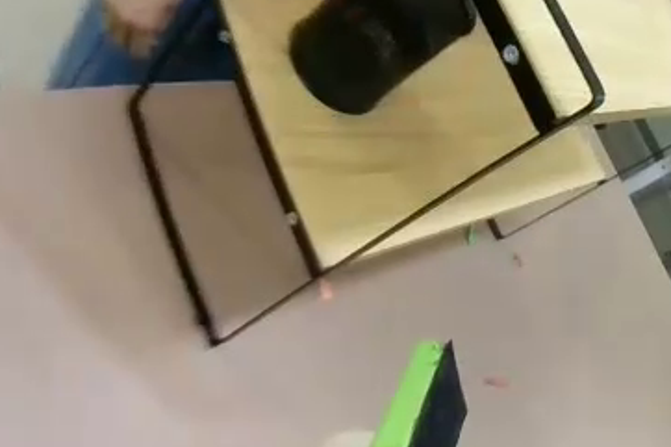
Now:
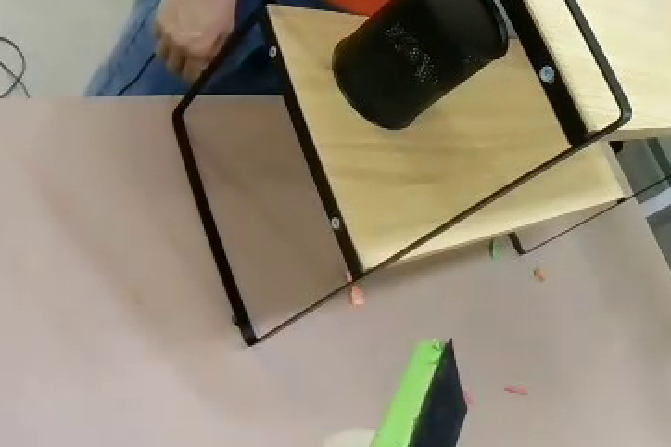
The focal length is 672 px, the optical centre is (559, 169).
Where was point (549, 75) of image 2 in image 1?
[513, 55]
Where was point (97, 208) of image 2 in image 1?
[49, 208]
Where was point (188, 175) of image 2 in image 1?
[144, 169]
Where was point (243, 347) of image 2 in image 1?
[207, 348]
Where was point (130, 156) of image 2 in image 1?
[84, 151]
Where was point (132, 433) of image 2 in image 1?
[91, 444]
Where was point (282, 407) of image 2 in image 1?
[248, 410]
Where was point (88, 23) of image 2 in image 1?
[59, 11]
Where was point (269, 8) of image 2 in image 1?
out of view
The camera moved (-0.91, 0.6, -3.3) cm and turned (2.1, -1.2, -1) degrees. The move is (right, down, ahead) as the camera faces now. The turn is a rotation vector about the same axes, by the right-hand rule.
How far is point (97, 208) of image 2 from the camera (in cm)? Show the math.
Match in image 1: (49, 208)
Lens distortion: too large to triangulate
Depth by eye ≈ 41.7 cm
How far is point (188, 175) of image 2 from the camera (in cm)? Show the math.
Match in image 1: (144, 169)
Lens distortion: too large to triangulate
Depth by eye ≈ 49.8 cm
